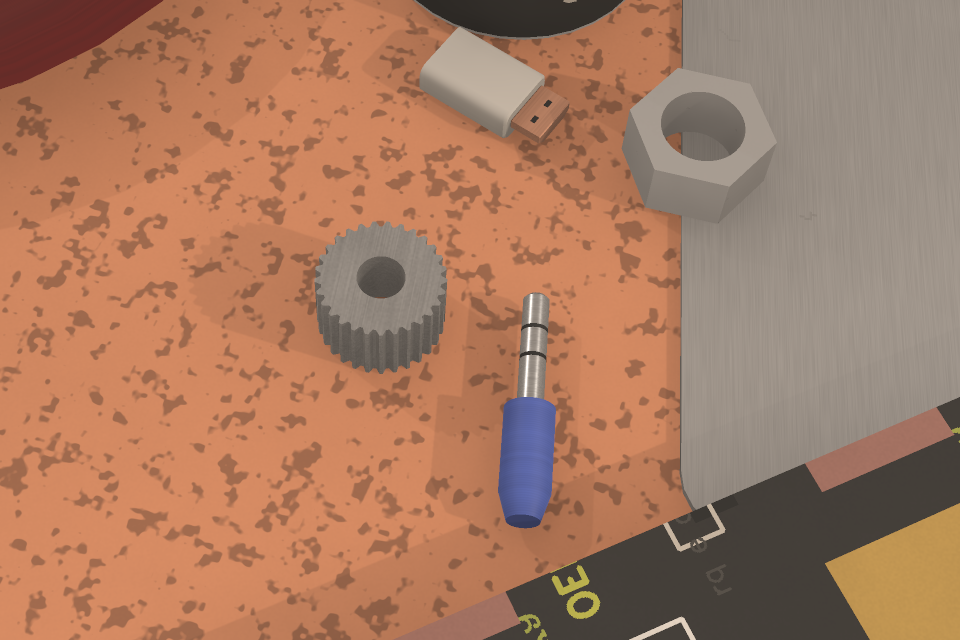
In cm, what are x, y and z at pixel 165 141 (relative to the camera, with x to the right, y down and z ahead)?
(-8.0, -4.5, 42.9)

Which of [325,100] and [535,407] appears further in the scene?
[325,100]

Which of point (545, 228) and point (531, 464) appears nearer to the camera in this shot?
point (531, 464)

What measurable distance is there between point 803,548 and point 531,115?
13.5cm

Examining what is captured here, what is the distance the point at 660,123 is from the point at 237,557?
0.481 ft

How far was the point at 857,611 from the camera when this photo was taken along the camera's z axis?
0.35 meters

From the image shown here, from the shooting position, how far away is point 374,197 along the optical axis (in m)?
0.42

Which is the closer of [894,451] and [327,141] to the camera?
[894,451]

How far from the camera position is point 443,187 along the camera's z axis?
0.43 meters

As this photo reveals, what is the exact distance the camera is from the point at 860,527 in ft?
1.19

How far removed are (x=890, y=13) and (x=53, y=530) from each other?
258mm

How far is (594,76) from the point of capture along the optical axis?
446 mm

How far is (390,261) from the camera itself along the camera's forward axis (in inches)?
15.54

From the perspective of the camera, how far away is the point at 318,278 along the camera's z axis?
390mm

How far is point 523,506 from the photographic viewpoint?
14.71 inches

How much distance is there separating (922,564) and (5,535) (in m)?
0.20

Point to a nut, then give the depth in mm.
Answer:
[710,117], 429 mm

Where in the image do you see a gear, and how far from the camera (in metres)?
[380, 275], 0.401 metres

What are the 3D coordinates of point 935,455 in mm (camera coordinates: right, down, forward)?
(100, 30, 371)
